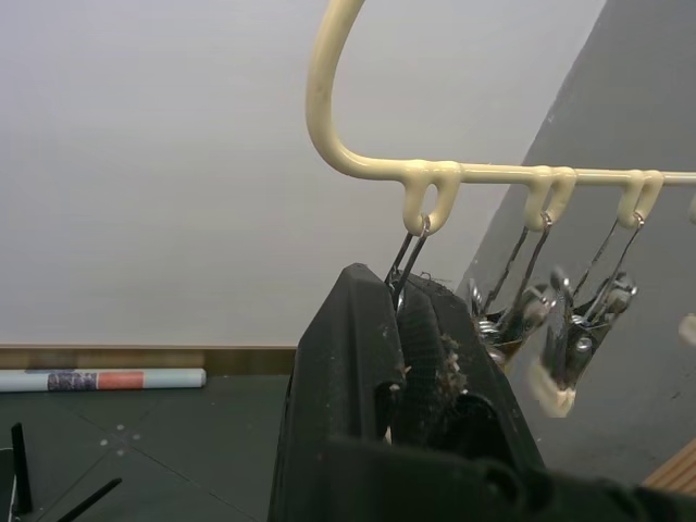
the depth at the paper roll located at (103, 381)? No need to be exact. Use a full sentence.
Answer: The distance between the lens and the paper roll located at (103, 381) is 94 cm.
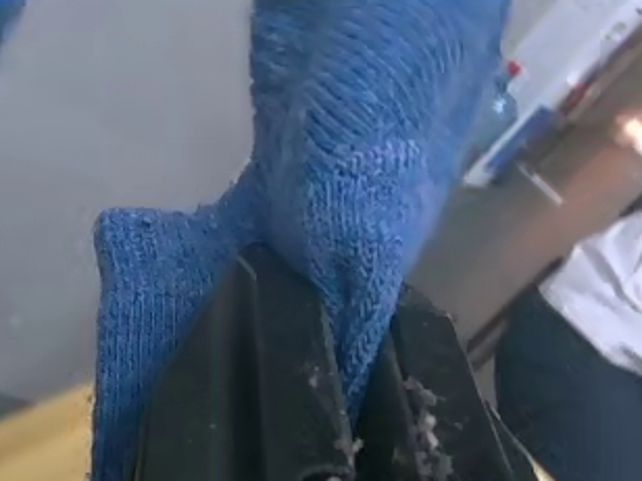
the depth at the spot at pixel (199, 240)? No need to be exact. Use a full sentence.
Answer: The distance between the lens and the spot at pixel (199, 240) is 10 cm.
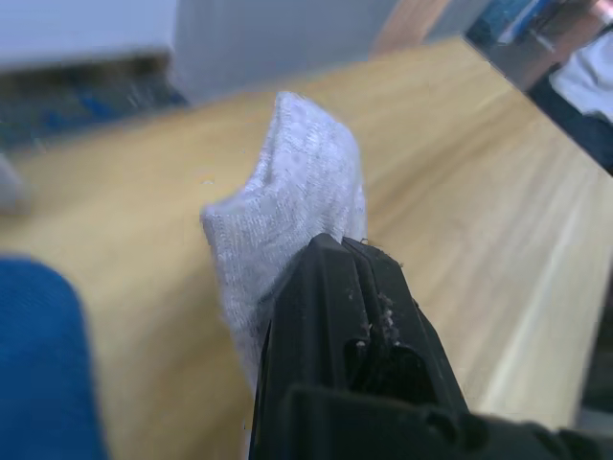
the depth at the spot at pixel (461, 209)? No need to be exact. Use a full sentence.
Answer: The distance between the lens and the spot at pixel (461, 209) is 27 cm.
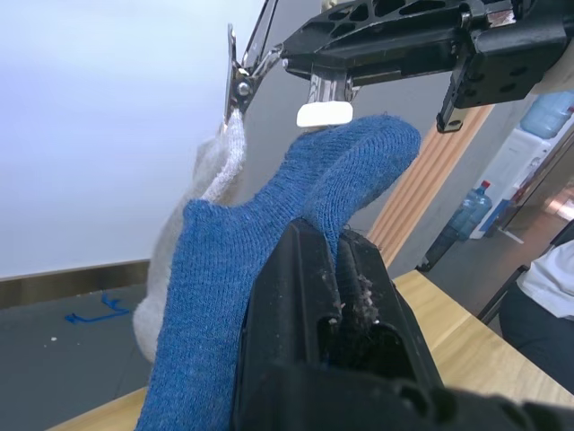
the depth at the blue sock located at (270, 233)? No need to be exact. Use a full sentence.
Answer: The distance between the lens and the blue sock located at (270, 233) is 11 cm.
